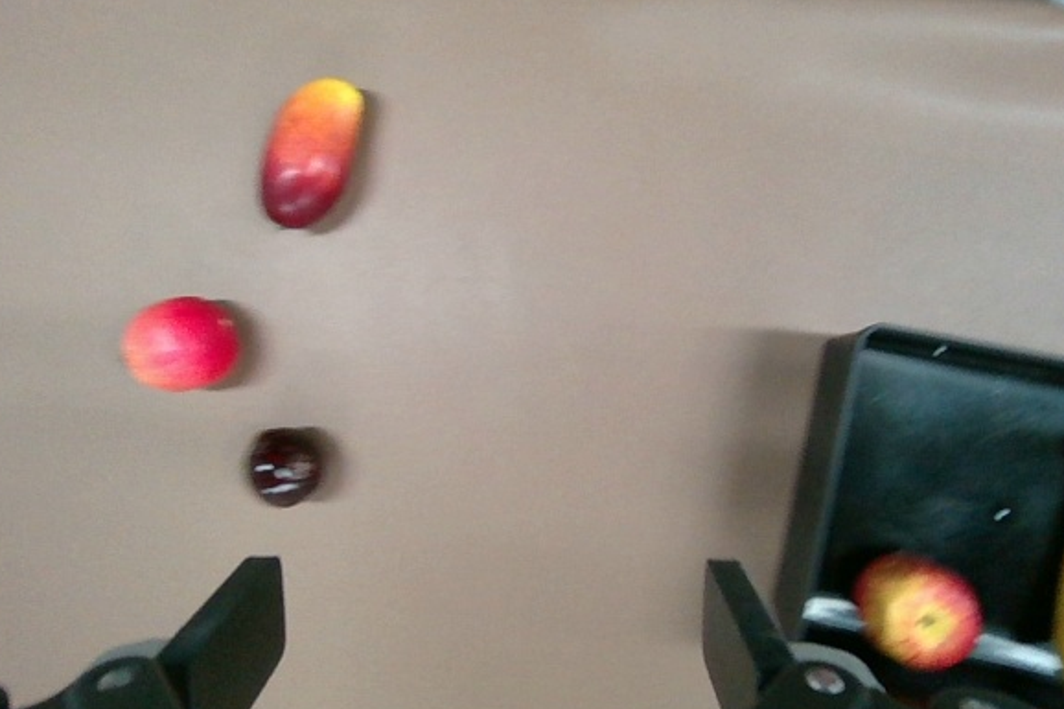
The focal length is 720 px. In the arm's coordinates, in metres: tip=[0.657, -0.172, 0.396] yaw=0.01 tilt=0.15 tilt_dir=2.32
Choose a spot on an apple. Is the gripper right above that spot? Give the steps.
Apple: at (919, 608)
Spot straight below the gripper: (578, 415)
Offset right in the picture ≈ 0.228 m
Offset up in the picture ≈ -0.124 m
Picture right, in the arm's axes = (cos(yaw), sin(yaw)) = (cos(0.01), sin(0.01)) = (1.000, 0.010)
Picture up, in the arm's axes = (-sin(yaw), cos(yaw)) = (-0.010, 1.000)
Move = offset right × picture right + offset up × picture up = 0.228 × (1.000, 0.010) + (-0.124) × (-0.010, 1.000) = (0.229, -0.122) m
Goal = tip + move = (0.657, -0.172) + (0.229, -0.122) = (0.886, -0.294) m
Distance to move = √(0.229² + (-0.122)²) = 0.259 m
Lined up (within 0.02 m)? 0.259 ≥ 0.02, so no
